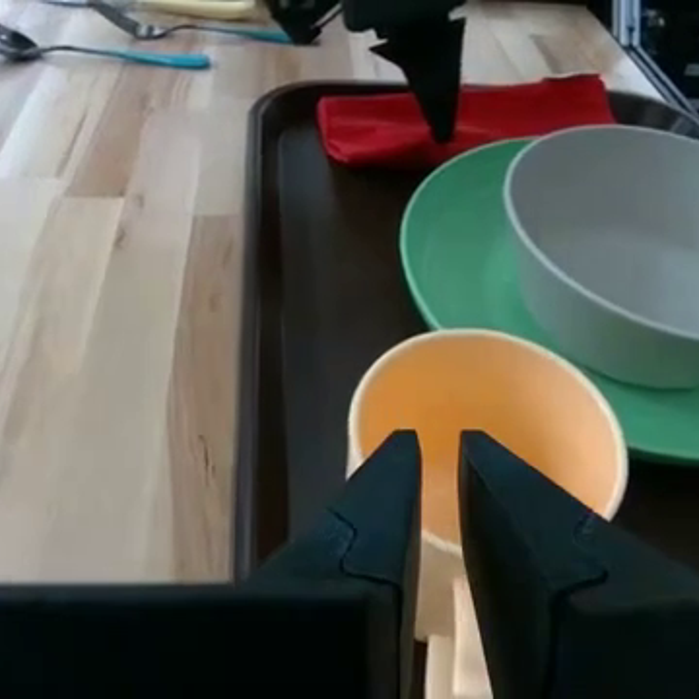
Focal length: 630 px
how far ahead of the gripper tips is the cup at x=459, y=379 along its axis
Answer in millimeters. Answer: Approx. 121mm.
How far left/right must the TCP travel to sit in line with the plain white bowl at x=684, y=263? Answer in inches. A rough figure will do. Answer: Roughly 7in right.
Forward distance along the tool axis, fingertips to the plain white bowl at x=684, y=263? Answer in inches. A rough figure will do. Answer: Looks like 11in.
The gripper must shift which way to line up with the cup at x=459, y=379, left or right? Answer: Right, no doubt.
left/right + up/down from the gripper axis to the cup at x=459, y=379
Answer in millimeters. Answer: Move the gripper 16mm right and 33mm down.
